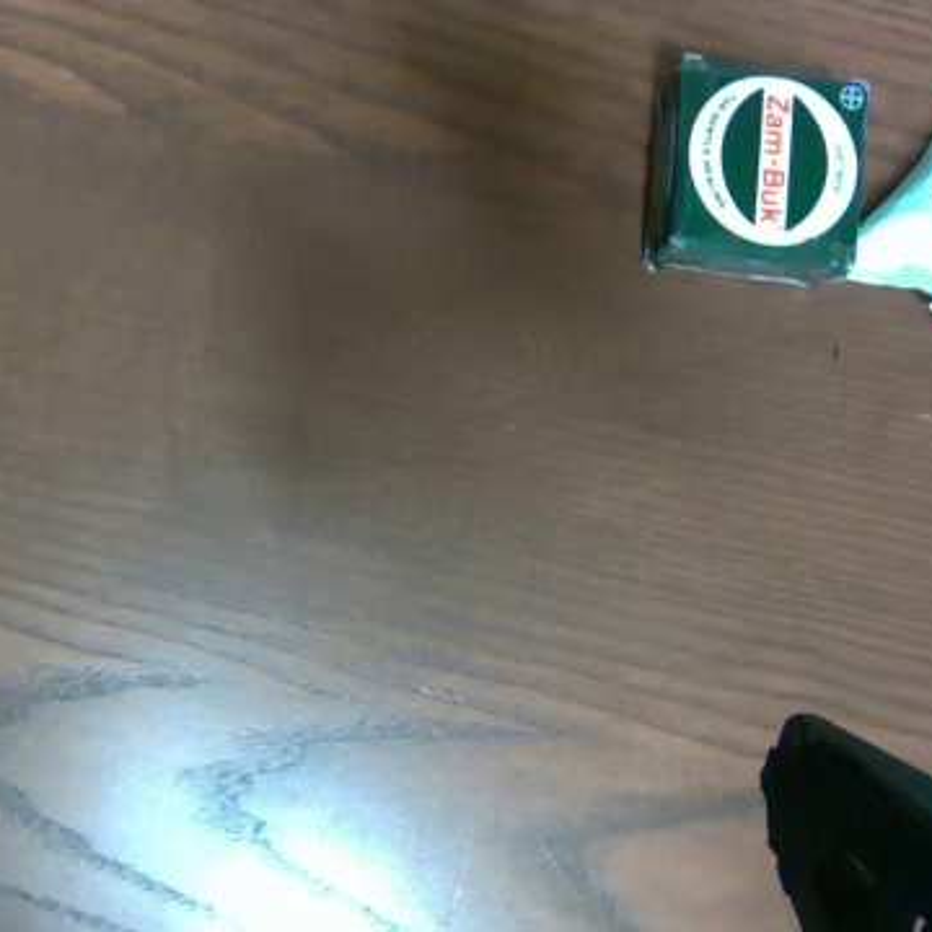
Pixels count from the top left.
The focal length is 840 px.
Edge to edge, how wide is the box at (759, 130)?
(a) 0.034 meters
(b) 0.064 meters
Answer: (b)
